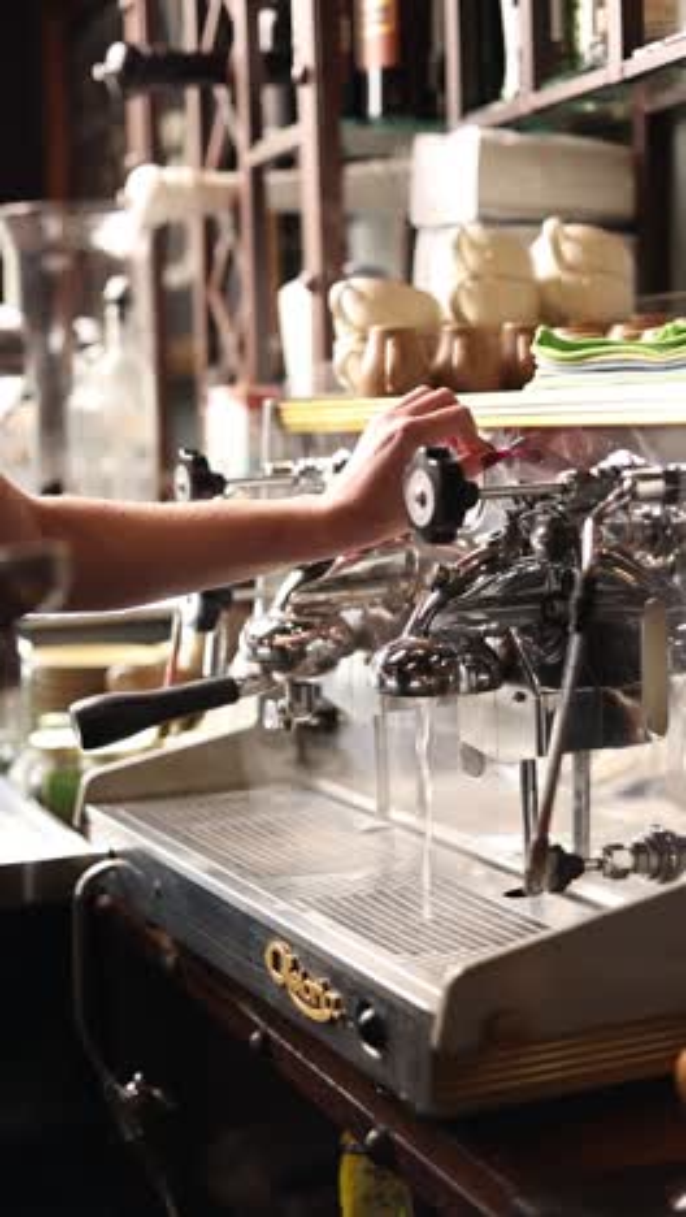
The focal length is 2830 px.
(1) longest dimension the steam wand
Tell me briefly.
Solution: The overall length of the steam wand works out to 0.29m.
(2) What's the physical length of the machine lever at (146, 708)? Tell me briefly.
Solution: Along its longest axis, the machine lever at (146, 708) measures 0.13m.
(3) What's the depth to the machine drip tray? Tell me briefly.
Solution: Looking through the camera, the machine drip tray is about 2.21m away.
(4) With the gripper opened to 0.065m, will the machine lever at (146, 708) fit between the fingers?
Solution: Yes
(5) Quick check: width of the steam wand? Tell me briefly.
Solution: The width across the steam wand works out to 0.01m.
(6) How far is the steam wand from me, looking through this camera? Tell me briefly.
Solution: The camera sees the steam wand at a depth of 1.86m.
